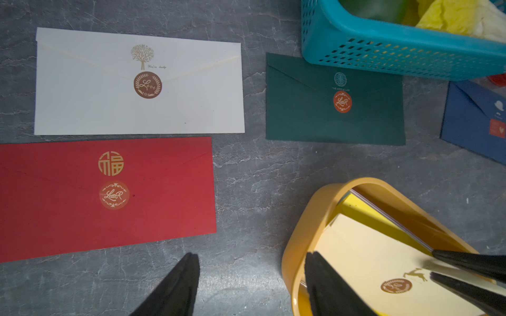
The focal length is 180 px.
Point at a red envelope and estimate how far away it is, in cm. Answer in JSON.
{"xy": [109, 197], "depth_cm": 19.5}
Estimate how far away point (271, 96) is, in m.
0.235
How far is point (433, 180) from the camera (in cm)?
27.7
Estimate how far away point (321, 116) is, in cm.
24.7
